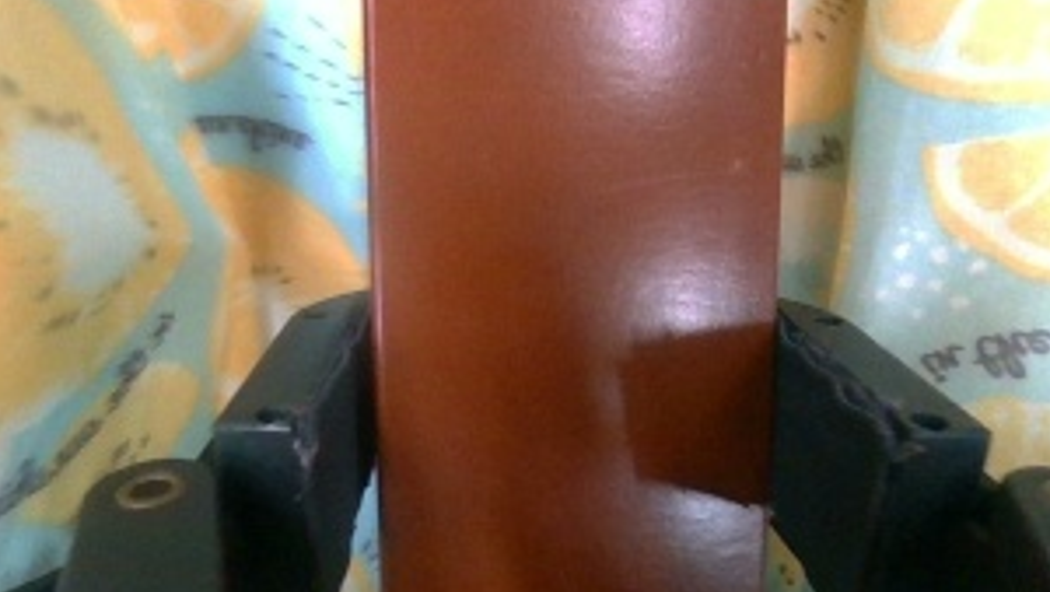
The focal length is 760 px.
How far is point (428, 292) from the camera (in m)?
0.085
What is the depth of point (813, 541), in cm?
8.1
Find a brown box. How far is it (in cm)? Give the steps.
Position in the image: (568, 250)
Opposite edges: (376, 318), (771, 318)
Apparent size = 771 − 376 = 395 px
Physical size ≈ 4.6 cm
Depth = focal length × physical size / apparent size = 760 × 4.6 / 395 = 8.9 cm
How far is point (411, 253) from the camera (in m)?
0.085
